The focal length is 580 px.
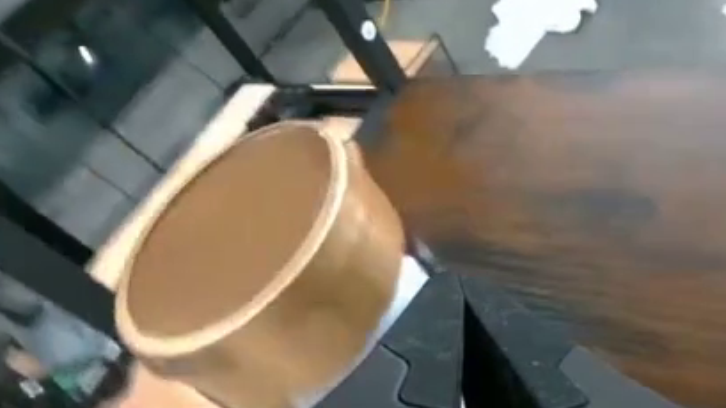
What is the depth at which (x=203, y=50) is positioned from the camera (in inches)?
118.19

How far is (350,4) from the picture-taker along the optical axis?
29.9 centimetres

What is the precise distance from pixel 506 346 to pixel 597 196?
156 millimetres

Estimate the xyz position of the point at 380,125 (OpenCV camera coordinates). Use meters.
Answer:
(0.010, -0.044, 0.318)

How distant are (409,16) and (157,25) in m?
1.36

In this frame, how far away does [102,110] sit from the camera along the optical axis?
2.96 meters

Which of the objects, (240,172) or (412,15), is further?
(412,15)

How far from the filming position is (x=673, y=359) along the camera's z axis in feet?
0.53

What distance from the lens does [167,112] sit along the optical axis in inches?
111.26

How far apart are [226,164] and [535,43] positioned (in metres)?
1.87

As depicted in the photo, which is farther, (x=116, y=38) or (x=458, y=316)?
(x=116, y=38)

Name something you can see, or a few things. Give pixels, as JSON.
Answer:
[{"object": "jar", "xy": [261, 266]}]

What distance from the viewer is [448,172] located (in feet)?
0.86

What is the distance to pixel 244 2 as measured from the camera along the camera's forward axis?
3189 mm

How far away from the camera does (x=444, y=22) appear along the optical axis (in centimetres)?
220.7

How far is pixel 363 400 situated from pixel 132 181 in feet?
8.97

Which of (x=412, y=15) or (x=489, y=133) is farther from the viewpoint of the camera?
(x=412, y=15)

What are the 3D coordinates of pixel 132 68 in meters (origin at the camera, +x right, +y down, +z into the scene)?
(-1.178, -0.698, 3.033)
